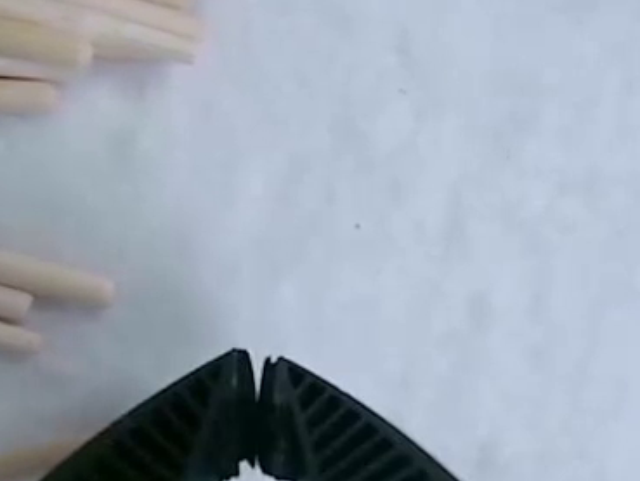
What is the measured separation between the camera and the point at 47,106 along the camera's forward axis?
0.159 meters

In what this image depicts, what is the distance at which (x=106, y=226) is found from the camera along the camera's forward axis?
16.4 cm

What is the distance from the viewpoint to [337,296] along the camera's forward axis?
0.176 m

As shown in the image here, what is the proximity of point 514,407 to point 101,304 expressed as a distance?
98mm

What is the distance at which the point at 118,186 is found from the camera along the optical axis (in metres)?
0.166

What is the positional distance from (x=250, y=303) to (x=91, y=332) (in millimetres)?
34

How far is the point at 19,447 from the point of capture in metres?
0.153

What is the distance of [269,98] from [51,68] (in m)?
0.046

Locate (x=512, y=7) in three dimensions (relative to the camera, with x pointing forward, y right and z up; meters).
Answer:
(0.197, 0.047, 0.057)

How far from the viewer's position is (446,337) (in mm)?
182

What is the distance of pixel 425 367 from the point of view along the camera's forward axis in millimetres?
180

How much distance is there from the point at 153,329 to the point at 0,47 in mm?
63

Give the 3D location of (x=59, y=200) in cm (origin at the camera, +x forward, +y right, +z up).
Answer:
(16.2, -5.4, 0.8)

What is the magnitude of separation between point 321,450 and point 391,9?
117 mm

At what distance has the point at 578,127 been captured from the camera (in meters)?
0.199

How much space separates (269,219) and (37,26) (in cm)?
6.1

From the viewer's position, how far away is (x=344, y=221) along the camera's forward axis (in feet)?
0.586

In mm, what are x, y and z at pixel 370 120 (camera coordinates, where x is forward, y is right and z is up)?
(184, 12, 28)
